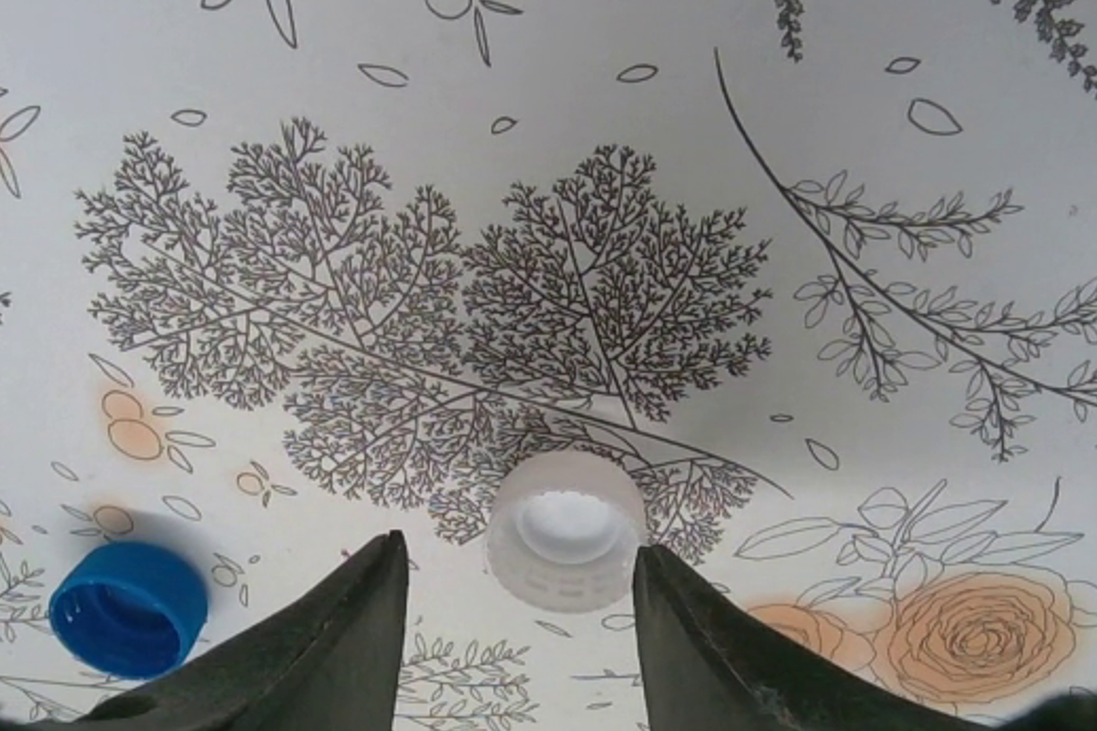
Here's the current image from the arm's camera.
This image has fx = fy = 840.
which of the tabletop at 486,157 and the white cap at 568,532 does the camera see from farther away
The white cap.
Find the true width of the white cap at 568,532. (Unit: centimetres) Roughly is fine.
3 centimetres.
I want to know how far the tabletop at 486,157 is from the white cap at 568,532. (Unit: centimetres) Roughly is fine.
7 centimetres.
